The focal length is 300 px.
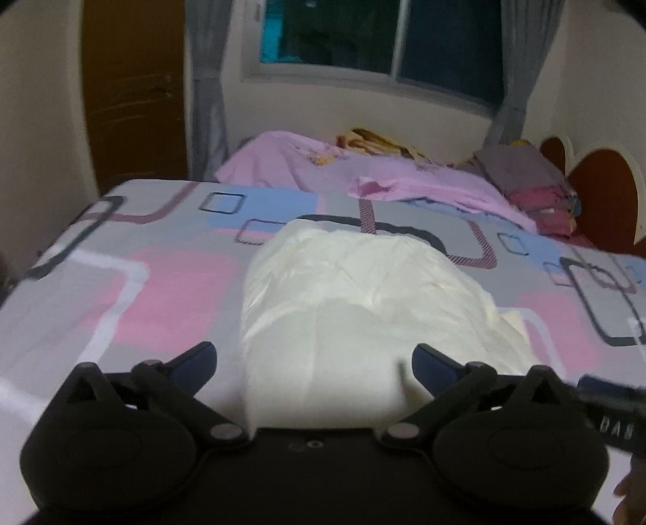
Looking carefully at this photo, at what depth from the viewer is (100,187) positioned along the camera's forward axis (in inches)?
70.32

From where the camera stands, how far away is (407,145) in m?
1.53

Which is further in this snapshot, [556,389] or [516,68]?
[516,68]

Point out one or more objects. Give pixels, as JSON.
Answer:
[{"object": "bulky cream-white padded garment", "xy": [363, 307]}]

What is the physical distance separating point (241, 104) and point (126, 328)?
164.4cm

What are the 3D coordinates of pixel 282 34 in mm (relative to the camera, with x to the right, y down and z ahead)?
(-194, -1377, 1312)

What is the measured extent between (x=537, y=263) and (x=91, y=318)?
0.76 meters

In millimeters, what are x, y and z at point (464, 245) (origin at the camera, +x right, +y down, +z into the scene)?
(274, -54, 506)

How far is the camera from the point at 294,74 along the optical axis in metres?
1.44

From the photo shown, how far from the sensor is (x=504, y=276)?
44.4 cm

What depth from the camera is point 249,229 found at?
457 mm

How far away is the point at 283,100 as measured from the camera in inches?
59.85

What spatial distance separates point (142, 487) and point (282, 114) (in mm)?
1823

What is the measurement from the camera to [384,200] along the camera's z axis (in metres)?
0.65

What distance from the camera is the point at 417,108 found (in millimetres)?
1525

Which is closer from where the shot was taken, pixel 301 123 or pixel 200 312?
pixel 200 312

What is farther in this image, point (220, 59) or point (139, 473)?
point (220, 59)

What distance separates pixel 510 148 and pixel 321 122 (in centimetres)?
114.5
